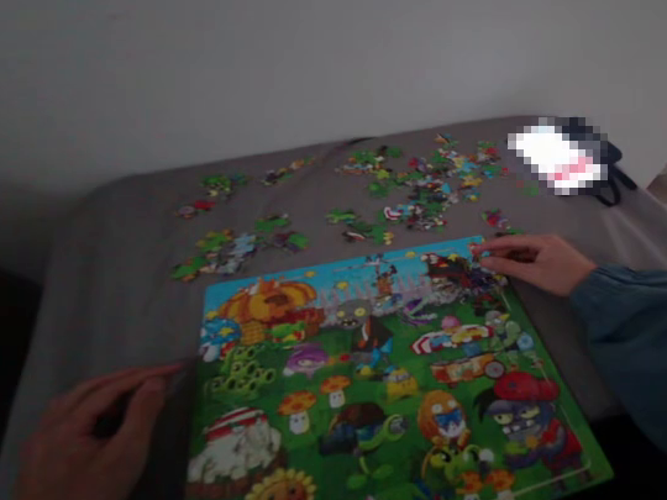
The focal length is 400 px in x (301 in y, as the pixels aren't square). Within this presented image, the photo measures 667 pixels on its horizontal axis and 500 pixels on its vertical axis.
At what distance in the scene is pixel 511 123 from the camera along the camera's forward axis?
0.541 m

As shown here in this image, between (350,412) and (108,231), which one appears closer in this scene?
(350,412)

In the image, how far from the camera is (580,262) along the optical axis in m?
0.339

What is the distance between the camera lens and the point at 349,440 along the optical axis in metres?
0.359

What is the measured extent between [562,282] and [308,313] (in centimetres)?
25.4

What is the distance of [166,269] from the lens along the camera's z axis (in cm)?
50.7

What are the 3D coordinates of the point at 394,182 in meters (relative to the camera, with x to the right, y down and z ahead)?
(0.078, -0.120, 0.528)

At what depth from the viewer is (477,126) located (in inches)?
21.99

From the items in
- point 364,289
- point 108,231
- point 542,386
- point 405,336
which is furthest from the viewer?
point 108,231

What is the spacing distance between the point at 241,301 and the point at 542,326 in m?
0.302

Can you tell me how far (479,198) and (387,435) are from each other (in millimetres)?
340

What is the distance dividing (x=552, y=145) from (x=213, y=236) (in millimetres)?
484

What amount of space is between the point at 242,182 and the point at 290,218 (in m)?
0.107

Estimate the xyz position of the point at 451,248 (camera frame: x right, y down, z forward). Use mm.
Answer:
(133, 1, 451)

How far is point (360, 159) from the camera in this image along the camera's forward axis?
1.854 feet

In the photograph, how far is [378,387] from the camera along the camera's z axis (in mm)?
377

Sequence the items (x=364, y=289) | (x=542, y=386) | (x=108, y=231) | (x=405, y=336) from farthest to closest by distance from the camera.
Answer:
(x=108, y=231) → (x=364, y=289) → (x=405, y=336) → (x=542, y=386)

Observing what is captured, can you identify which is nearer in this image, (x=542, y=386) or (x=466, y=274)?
(x=542, y=386)

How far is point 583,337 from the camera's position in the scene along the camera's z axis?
0.344m

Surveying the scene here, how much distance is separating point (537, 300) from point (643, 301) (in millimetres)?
112

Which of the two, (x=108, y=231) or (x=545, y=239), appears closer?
(x=545, y=239)

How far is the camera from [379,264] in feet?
1.503

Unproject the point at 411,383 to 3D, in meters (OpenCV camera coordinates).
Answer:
(0.071, 0.154, 0.372)
